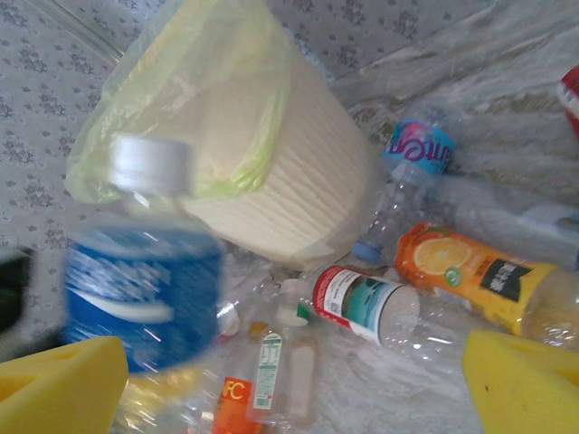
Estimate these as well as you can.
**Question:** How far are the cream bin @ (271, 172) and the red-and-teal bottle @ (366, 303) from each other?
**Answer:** 6.0 in

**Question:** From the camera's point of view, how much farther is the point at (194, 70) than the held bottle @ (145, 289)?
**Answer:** 5.1 in

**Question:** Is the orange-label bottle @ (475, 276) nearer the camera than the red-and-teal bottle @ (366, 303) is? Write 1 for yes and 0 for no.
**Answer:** 1

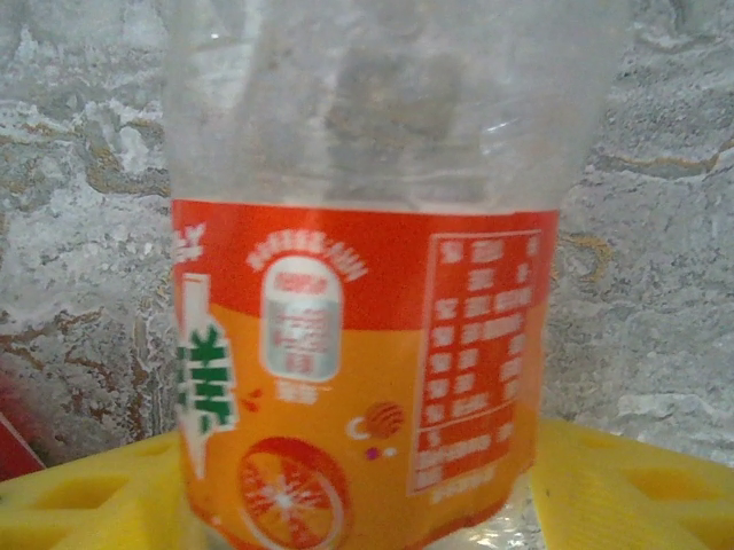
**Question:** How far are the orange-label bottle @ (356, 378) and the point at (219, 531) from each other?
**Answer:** 1.1 in

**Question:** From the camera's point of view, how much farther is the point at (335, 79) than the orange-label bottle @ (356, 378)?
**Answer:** 1.4 in

